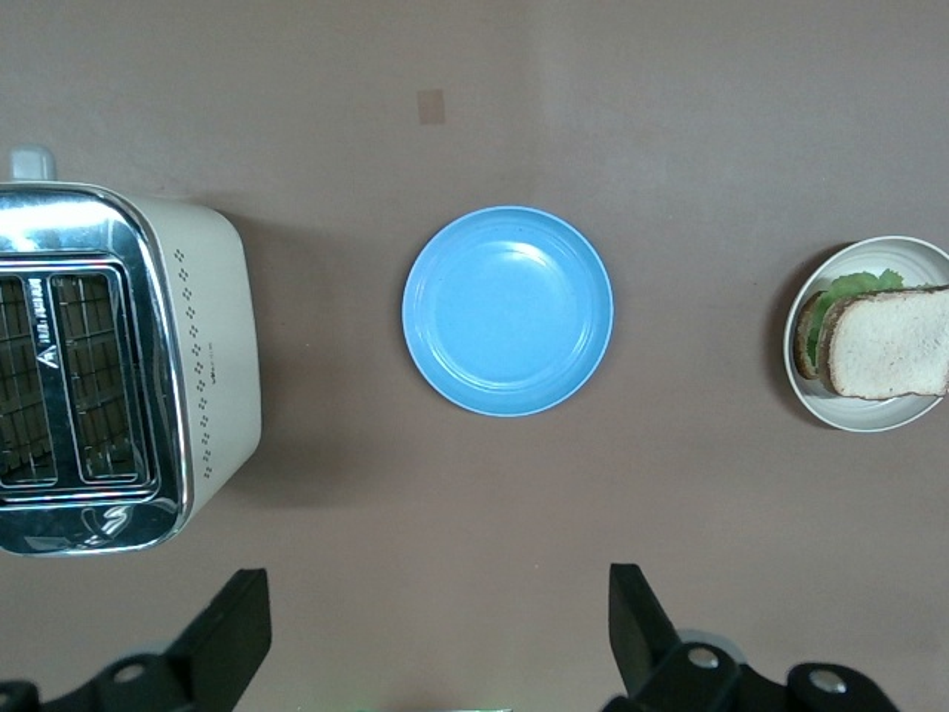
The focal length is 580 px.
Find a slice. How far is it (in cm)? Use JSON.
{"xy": [884, 340], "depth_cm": 52.7}
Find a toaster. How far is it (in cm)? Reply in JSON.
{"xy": [129, 374], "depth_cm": 37.6}
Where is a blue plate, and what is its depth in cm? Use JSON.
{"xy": [509, 297], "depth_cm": 55.2}
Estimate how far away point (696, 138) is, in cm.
54.3
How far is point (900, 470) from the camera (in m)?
0.62
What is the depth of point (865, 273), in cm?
54.1
